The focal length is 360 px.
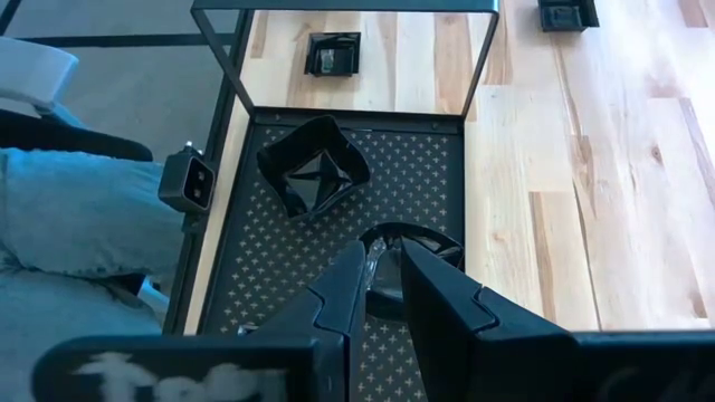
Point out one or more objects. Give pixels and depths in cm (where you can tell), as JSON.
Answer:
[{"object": "round mini plate", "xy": [413, 235]}, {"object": "tray", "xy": [314, 168], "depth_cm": 37.3}]

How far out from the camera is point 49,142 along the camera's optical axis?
2.336 feet

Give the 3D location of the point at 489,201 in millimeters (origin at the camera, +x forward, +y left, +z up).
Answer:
(353, -129, -2)

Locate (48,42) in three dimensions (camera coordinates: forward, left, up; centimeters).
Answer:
(167.5, 143.6, 72.9)

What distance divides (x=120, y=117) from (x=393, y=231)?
1561 mm

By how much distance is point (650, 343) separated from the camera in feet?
0.117

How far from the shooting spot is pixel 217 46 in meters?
0.308

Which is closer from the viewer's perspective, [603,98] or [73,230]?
[603,98]

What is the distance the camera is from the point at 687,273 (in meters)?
0.314

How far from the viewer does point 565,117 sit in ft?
1.246

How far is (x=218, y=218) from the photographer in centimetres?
36.8

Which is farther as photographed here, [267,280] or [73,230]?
[73,230]

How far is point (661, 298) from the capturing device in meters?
0.308

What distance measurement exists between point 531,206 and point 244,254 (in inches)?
11.05

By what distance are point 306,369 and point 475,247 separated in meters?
0.326

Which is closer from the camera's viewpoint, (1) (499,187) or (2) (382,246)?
(2) (382,246)

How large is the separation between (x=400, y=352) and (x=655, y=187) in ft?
0.948

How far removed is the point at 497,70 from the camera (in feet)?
1.342
